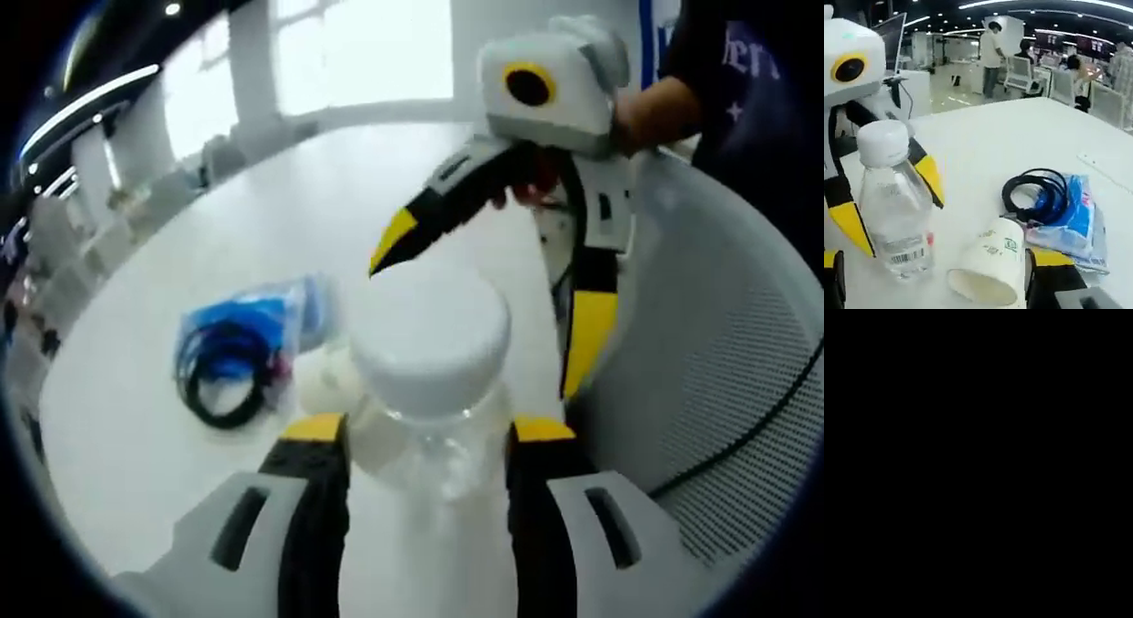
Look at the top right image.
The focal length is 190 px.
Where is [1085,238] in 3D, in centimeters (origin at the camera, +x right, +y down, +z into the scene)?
(14.5, 10.2, 20.7)

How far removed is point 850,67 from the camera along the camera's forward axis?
4.02 inches

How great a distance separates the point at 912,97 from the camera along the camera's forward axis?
1.954 meters

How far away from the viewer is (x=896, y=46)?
22.14 inches

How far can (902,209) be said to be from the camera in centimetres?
11.9

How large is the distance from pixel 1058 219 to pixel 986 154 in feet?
0.787

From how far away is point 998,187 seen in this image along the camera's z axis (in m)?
0.345

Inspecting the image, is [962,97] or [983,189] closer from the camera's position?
[983,189]

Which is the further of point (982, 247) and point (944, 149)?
point (944, 149)

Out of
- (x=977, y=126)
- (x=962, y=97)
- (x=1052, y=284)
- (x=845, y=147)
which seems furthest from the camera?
(x=962, y=97)

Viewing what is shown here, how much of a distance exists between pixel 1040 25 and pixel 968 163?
6.002 metres

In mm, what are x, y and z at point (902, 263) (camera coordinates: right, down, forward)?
(-63, 96, 140)

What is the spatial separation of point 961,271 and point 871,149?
0.453ft

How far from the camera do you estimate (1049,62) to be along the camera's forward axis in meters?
3.219

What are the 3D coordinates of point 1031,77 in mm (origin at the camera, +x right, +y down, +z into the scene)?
(896, -1215, 2834)

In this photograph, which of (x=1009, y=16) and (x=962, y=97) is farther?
(x=1009, y=16)

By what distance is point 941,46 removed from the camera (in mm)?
5346

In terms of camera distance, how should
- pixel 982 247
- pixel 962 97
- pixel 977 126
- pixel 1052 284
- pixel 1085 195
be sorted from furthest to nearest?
pixel 962 97 > pixel 977 126 > pixel 1085 195 > pixel 982 247 > pixel 1052 284

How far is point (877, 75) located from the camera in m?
0.132

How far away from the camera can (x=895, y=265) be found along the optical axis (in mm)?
139

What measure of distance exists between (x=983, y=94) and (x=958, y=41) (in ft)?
8.418

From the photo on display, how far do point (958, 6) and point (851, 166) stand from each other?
20.735 feet

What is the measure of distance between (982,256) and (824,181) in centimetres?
14.9
